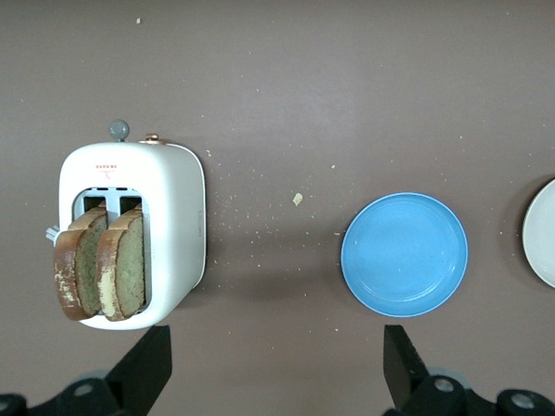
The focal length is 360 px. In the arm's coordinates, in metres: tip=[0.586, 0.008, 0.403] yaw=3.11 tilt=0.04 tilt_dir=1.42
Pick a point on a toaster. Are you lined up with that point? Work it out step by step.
Toaster: at (152, 173)
Going straight down, the gripper lands at: (296, 203)
Offset right in the image ≈ -0.158 m
Offset up in the image ≈ 0.061 m
Image right, in the arm's axes = (cos(yaw), sin(yaw)) = (cos(3.11), sin(3.11)) = (-1.000, 0.032)
Image up, in the arm's axes = (-sin(yaw), cos(yaw)) = (-0.032, -1.000)
Move = offset right × image right + offset up × image up = -0.158 × (-1.000, 0.032) + 0.061 × (-0.032, -1.000) = (0.156, -0.066) m
New position = tip + move = (0.586, 0.008) + (0.156, -0.066) = (0.742, -0.058) m
Distance to move = √(0.156² + (-0.066)²) = 0.169 m
Lined up (within 0.02 m)? 0.169 ≥ 0.02, so no
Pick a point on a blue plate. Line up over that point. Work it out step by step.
Blue plate: at (405, 248)
Going straight down, the gripper lands at: (296, 203)
Offset right in the image ≈ 0.172 m
Offset up in the image ≈ -0.075 m
Image right, in the arm's axes = (cos(yaw), sin(yaw)) = (cos(3.11), sin(3.11)) = (-1.000, 0.032)
Image up, in the arm's axes = (-sin(yaw), cos(yaw)) = (-0.032, -1.000)
Move = offset right × image right + offset up × image up = 0.172 × (-1.000, 0.032) + (-0.075) × (-0.032, -1.000) = (-0.170, 0.081) m
New position = tip + move = (0.586, 0.008) + (-0.170, 0.081) = (0.416, 0.089) m
Distance to move = √((-0.170)² + 0.081²) = 0.188 m
Lined up to begin with (within 0.02 m)? 0.188 ≥ 0.02, so no
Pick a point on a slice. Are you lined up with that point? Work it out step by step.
Slice: at (76, 248)
Going straight down, the gripper lands at: (296, 203)
Offset right in the image ≈ -0.210 m
Offset up in the image ≈ -0.008 m
Image right, in the arm's axes = (cos(yaw), sin(yaw)) = (cos(3.11), sin(3.11)) = (-1.000, 0.032)
Image up, in the arm's axes = (-sin(yaw), cos(yaw)) = (-0.032, -1.000)
Move = offset right × image right + offset up × image up = -0.210 × (-1.000, 0.032) + (-0.008) × (-0.032, -1.000) = (0.210, 0.001) m
New position = tip + move = (0.586, 0.008) + (0.210, 0.001) = (0.796, 0.009) m
Distance to move = √(0.210² + 0.001²) = 0.210 m
Lined up (within 0.02 m)? 0.210 ≥ 0.02, so no
